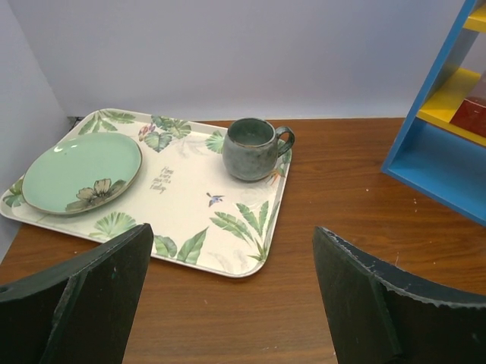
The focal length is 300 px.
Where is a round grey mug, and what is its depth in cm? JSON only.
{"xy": [252, 148], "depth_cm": 46.2}
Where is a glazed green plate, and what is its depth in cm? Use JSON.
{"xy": [88, 170], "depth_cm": 53.0}
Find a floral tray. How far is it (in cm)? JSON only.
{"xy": [213, 220], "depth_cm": 47.4}
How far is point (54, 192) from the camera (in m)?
0.49
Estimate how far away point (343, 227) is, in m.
0.48
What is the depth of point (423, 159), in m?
0.57
